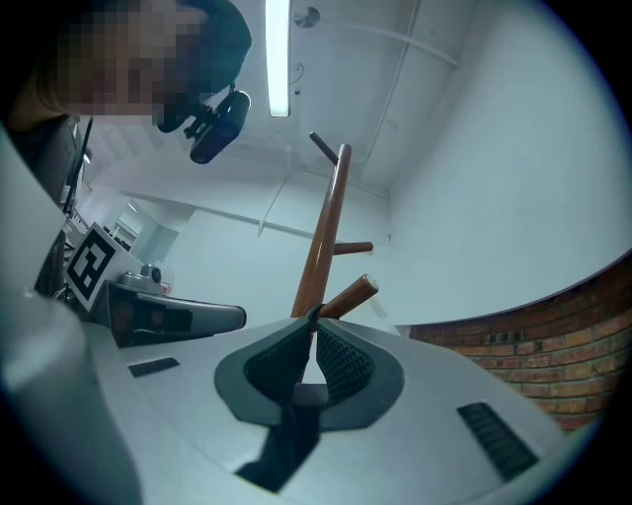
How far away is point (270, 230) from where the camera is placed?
5.089 feet

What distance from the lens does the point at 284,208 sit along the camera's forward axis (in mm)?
1675

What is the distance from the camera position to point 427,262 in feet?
3.024

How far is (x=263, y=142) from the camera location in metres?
1.887

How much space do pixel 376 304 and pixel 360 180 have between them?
1.577 m

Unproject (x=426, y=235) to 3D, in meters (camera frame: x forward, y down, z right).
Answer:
(0.991, -0.095, 0.861)

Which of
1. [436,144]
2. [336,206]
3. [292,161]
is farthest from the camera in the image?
[292,161]

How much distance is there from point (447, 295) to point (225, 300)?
1647 millimetres

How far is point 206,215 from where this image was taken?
62.24 inches

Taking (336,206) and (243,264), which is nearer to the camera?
(336,206)

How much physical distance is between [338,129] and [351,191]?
79.8 centimetres

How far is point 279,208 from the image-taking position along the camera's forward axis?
166.9 cm

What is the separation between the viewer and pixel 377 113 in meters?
1.224

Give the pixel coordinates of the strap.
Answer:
(287, 434)

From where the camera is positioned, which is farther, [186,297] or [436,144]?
[186,297]

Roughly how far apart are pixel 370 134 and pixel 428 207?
1.135m

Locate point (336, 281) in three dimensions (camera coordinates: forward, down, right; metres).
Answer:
(1.369, 0.318, 0.209)

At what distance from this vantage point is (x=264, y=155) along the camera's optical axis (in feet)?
6.667
